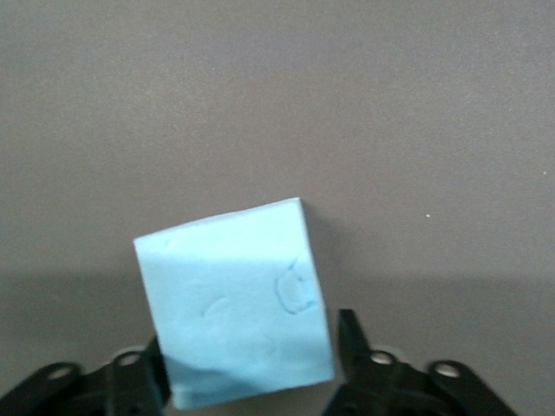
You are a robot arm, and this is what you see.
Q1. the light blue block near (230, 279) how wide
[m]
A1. I'd put it at 0.060m.

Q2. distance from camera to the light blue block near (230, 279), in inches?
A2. About 4.6in.

